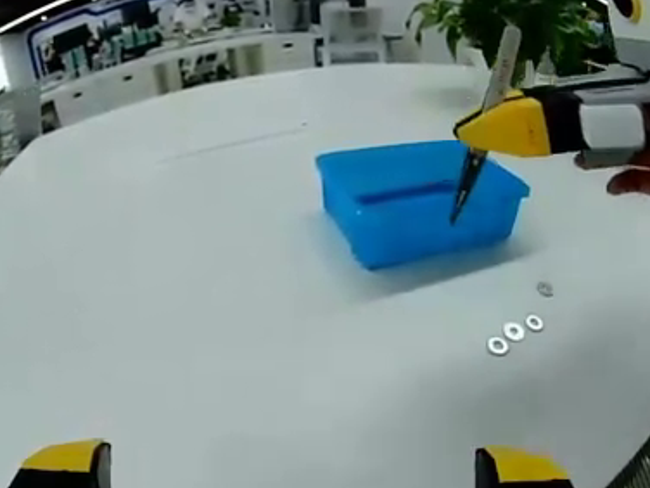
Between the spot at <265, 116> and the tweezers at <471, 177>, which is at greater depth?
spot at <265, 116>

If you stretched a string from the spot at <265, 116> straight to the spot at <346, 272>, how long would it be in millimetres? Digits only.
442

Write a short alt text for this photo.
A yellow and black gripper holds a pointed tool near a blue plastic bin, with small metal washers lying nearby.

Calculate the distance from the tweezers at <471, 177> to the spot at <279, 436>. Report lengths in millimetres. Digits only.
174

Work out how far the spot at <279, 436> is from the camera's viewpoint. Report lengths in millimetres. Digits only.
175

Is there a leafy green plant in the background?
Yes, a leafy green plant is visible in the background.

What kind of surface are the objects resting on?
A smooth white tabletop

